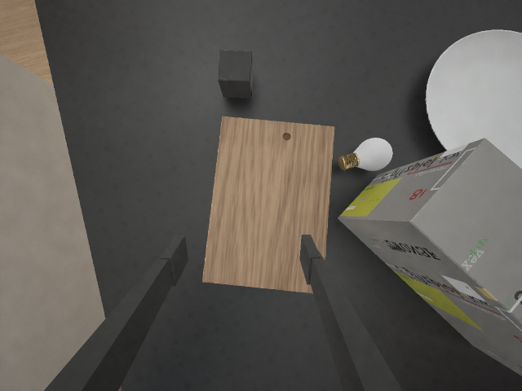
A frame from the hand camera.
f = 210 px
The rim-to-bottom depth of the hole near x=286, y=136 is 0.3 inches.
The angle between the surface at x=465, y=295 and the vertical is 0 degrees.
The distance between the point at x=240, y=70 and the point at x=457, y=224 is 9.4 inches.
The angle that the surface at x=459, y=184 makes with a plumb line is 90 degrees.
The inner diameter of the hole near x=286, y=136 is 0.4 inches.
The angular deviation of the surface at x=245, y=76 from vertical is 89 degrees.
